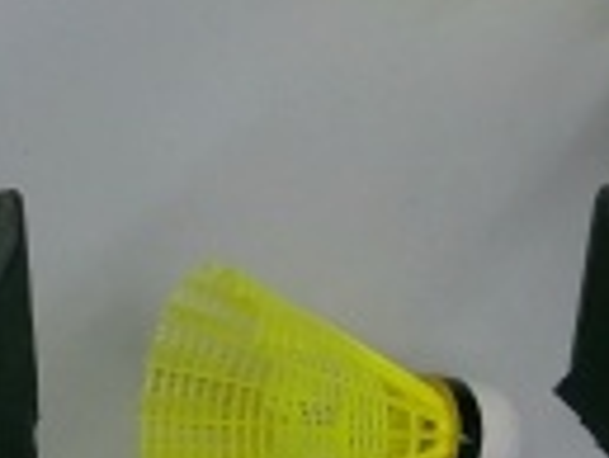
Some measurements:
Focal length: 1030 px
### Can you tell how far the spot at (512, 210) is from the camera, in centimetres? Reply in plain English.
The spot at (512, 210) is at a depth of 27.2 cm.

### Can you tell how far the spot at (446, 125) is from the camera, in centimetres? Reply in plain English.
The spot at (446, 125) is at a depth of 27.6 cm.

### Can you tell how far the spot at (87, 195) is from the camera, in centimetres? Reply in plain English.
The spot at (87, 195) is at a depth of 24.6 cm.

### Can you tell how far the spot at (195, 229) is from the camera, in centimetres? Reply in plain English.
The spot at (195, 229) is at a depth of 24.9 cm.

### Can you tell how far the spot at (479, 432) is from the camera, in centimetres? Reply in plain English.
The spot at (479, 432) is at a depth of 21.9 cm.

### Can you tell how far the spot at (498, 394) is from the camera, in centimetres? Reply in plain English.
The spot at (498, 394) is at a depth of 23.0 cm.

